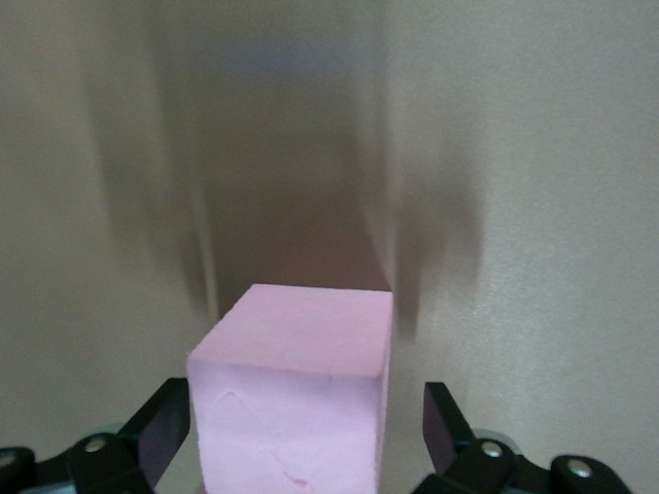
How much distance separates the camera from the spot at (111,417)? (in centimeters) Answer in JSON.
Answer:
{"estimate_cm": 22.3}
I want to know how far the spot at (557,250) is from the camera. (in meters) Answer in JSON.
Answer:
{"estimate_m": 0.151}
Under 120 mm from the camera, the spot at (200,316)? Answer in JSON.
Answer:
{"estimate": false}
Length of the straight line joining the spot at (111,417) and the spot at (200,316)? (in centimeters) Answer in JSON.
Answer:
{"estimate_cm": 9.4}
